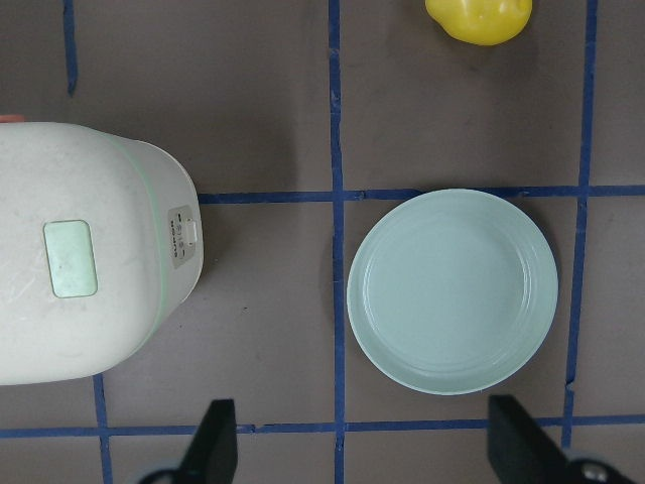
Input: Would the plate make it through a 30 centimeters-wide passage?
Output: yes
